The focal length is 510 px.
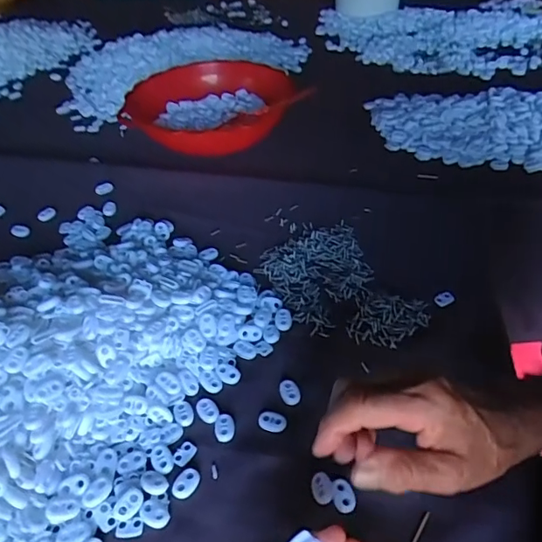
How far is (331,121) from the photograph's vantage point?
719 millimetres

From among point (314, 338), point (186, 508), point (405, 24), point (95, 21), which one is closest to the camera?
point (186, 508)

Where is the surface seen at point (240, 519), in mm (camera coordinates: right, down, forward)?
(-21, 172, 349)

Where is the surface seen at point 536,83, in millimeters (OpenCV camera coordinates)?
(443, -313, 846)

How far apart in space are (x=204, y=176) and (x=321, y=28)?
2.119 ft

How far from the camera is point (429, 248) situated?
707mm

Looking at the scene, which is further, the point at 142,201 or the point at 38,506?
the point at 142,201

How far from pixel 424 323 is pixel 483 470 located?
7.88 inches

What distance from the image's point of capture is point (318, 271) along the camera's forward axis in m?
0.528

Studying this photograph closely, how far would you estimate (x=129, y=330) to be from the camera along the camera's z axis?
1.431 feet

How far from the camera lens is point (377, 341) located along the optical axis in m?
0.460

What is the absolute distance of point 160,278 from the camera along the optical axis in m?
0.489

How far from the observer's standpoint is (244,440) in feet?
1.285

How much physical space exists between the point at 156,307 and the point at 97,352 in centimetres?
6.6

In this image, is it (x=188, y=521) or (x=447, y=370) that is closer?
(x=188, y=521)

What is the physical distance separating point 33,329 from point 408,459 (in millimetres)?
310

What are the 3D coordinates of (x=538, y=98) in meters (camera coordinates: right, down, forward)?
(0.390, -0.251, 0.737)

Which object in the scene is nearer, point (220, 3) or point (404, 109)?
point (404, 109)

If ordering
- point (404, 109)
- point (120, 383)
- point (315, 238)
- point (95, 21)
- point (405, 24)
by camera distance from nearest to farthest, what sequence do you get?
point (120, 383) < point (315, 238) < point (404, 109) < point (405, 24) < point (95, 21)

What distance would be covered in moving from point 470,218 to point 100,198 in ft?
1.555

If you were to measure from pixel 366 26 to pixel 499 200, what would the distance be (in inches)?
23.90

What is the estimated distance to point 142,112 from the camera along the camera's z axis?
75.8 cm

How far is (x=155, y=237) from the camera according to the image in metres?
0.554
